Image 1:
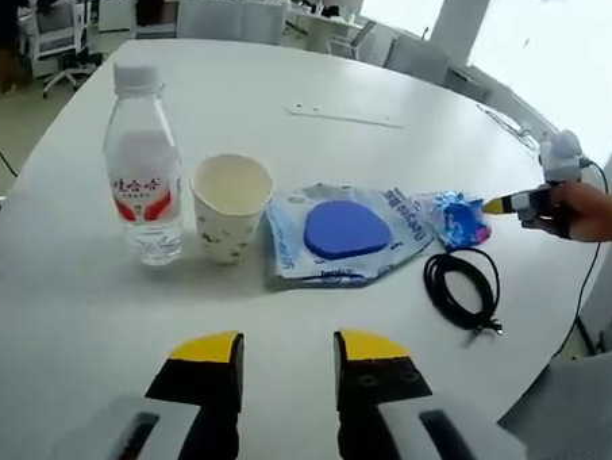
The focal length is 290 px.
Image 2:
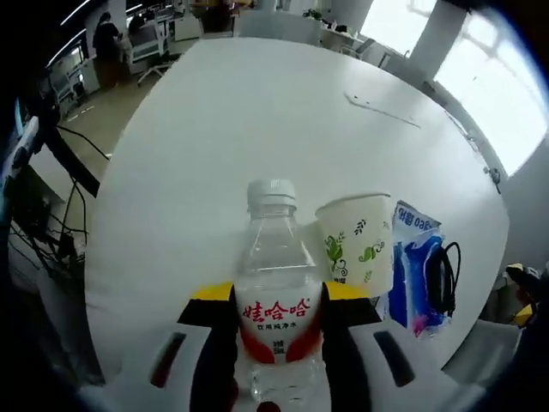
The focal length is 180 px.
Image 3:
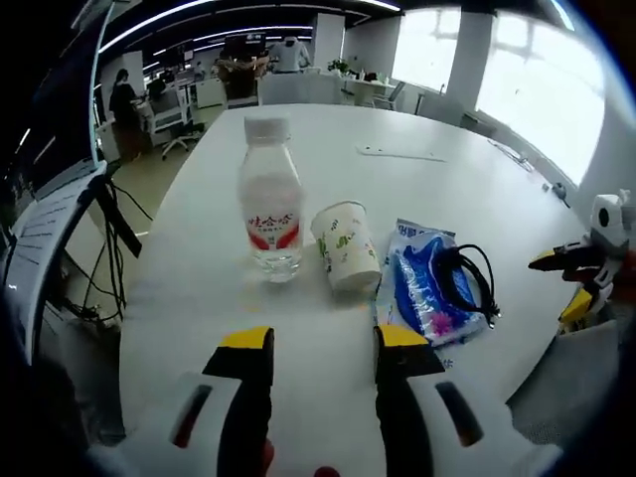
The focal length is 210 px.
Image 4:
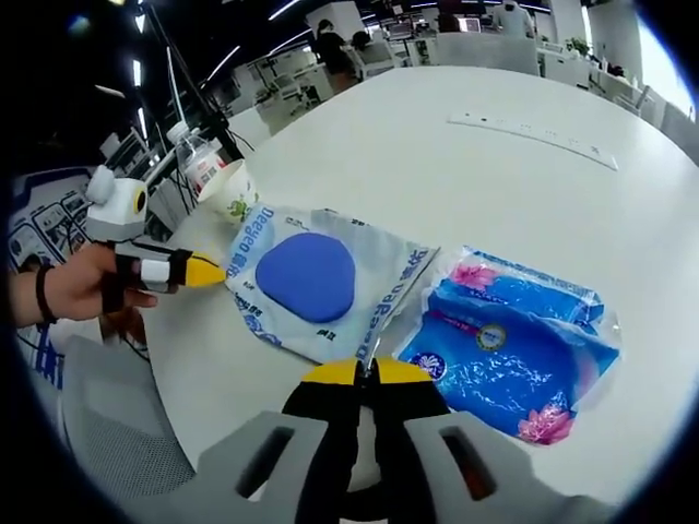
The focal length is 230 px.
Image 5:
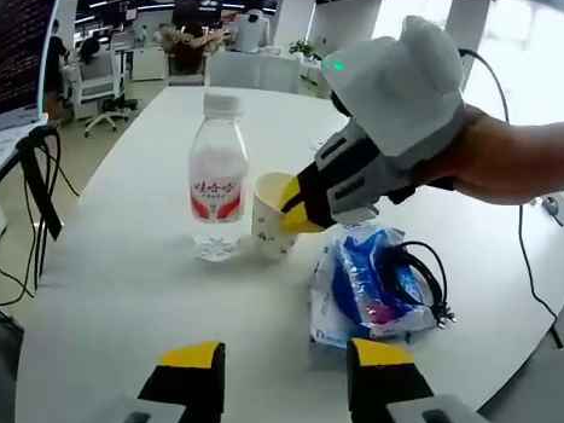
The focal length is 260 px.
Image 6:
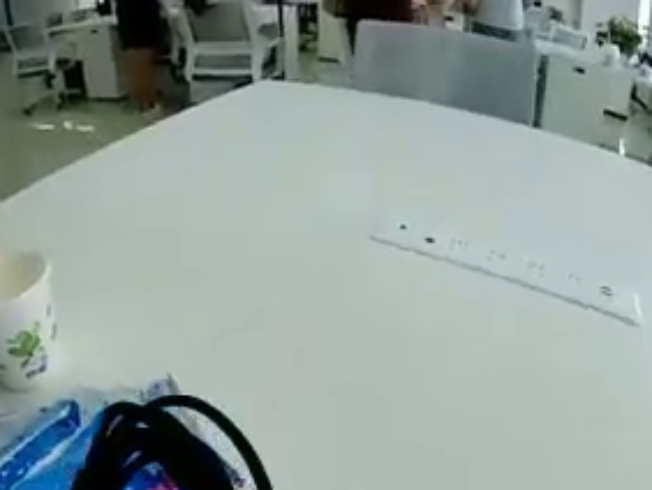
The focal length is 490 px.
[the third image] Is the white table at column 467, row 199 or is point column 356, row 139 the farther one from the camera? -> Point column 356, row 139.
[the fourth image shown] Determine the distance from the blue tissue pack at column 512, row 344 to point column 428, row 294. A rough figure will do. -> 6 centimeters.
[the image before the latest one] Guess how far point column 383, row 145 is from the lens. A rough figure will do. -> 13 centimeters.
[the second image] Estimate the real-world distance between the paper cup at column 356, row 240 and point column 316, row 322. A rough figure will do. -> 7 centimeters.
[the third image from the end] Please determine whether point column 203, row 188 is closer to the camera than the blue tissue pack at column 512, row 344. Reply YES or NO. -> NO.
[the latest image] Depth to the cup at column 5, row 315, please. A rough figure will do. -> 24 centimeters.
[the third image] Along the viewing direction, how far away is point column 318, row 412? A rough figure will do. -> 14 centimeters.
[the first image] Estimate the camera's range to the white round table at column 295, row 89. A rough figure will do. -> 60 centimeters.
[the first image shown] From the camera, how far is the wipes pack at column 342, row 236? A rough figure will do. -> 31 centimeters.
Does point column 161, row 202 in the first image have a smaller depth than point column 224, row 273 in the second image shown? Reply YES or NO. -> NO.
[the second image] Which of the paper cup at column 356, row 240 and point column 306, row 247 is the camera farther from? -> Point column 306, row 247.
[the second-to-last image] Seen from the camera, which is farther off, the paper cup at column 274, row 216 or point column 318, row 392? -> The paper cup at column 274, row 216.
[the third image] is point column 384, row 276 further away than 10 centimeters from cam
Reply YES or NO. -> YES.
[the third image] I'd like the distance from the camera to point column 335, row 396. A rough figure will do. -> 15 centimeters.
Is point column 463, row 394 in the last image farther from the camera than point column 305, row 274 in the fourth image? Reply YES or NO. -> YES.
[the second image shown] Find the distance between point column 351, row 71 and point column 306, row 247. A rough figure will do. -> 66 centimeters.
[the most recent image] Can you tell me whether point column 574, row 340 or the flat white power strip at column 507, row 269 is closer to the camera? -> Point column 574, row 340.
